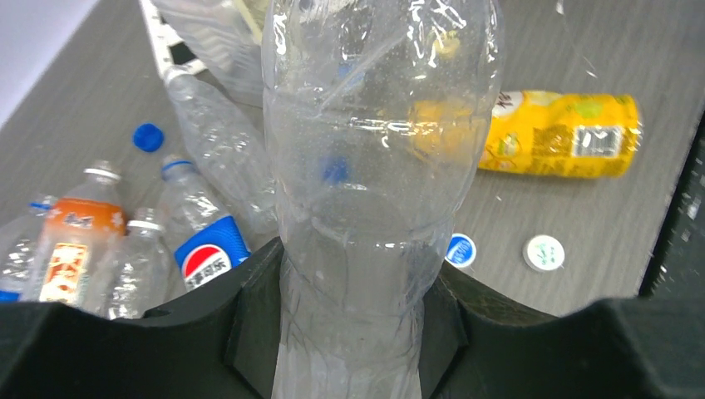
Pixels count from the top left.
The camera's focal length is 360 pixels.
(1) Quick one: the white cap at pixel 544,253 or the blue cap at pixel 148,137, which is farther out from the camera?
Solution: The blue cap
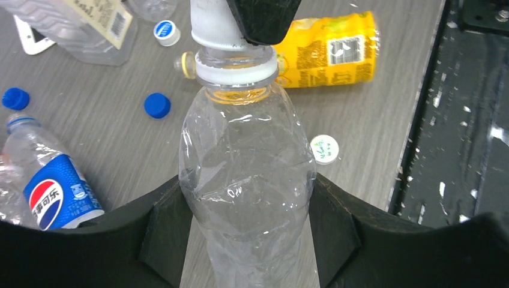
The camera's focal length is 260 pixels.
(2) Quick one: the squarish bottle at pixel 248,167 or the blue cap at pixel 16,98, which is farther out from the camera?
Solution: The blue cap
